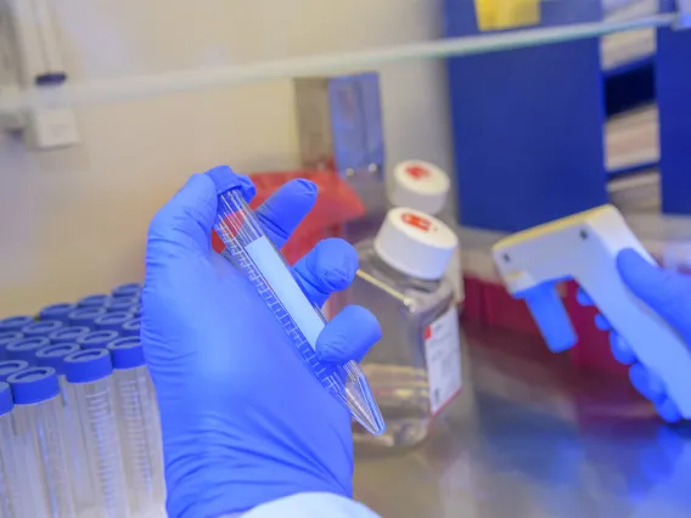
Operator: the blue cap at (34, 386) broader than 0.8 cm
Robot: Yes
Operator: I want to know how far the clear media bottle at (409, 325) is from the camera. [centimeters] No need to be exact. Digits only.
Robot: 72
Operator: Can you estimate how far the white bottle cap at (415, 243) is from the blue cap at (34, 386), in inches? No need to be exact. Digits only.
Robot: 9
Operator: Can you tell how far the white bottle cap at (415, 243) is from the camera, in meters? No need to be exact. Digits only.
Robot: 0.67
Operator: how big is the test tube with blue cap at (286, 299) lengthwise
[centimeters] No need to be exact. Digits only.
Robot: 13
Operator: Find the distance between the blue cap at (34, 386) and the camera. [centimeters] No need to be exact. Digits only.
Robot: 54
